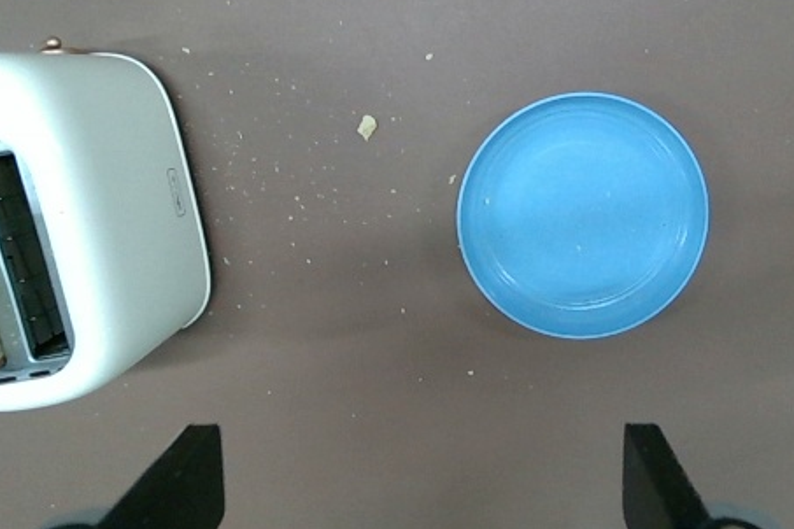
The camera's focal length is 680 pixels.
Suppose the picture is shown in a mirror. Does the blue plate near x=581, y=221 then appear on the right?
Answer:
No.
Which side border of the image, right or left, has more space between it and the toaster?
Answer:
Right.
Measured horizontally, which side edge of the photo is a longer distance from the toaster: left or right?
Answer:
Right.
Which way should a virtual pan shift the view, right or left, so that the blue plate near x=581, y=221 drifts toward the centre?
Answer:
Right.
